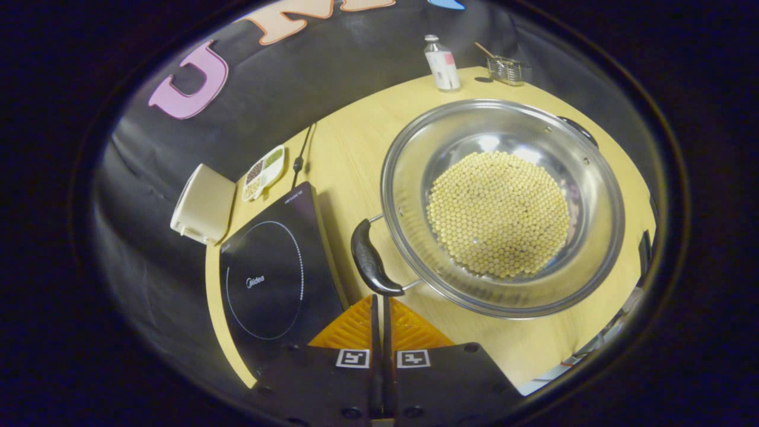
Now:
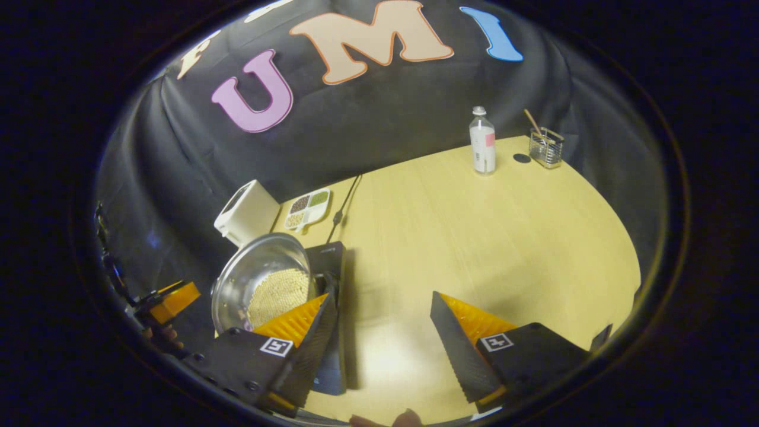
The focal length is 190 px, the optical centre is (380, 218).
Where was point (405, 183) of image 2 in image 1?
[366, 116]
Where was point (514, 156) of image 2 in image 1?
[476, 79]
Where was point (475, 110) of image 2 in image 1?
[427, 37]
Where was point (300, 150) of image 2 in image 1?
[243, 114]
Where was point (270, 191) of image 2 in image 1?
[221, 172]
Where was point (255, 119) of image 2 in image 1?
[190, 103]
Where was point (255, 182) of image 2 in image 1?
[201, 167]
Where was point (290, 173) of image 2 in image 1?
[238, 144]
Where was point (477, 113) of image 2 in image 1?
[429, 39]
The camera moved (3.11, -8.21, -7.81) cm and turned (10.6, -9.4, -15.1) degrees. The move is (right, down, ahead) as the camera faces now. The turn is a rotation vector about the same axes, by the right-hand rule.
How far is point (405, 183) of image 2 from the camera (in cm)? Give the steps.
Match in image 1: (366, 116)
Lens distortion: too large to triangulate
Estimated depth ≈ 52.4 cm
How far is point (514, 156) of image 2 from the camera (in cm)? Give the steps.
Match in image 1: (476, 79)
Lens distortion: too large to triangulate
Estimated depth ≈ 43.8 cm
